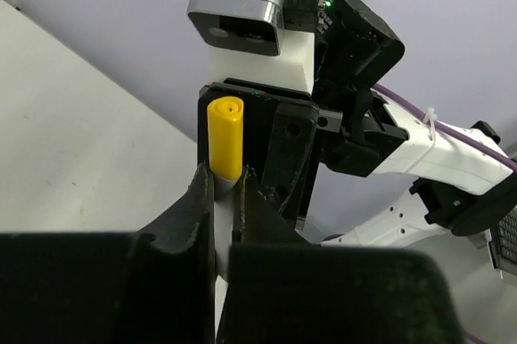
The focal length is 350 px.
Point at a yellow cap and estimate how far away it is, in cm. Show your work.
Position in the image: (225, 110)
Endpoints: (225, 97), (225, 178)
Size in pixels = 178 - 97 = 81 px
Real size ≈ 3.0 cm
Distance from the camera = focal length × real size / size in pixels = 350 × 3.0 / 81 = 13.0 cm
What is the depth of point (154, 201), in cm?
61.2
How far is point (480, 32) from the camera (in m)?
0.634
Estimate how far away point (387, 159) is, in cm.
32.6
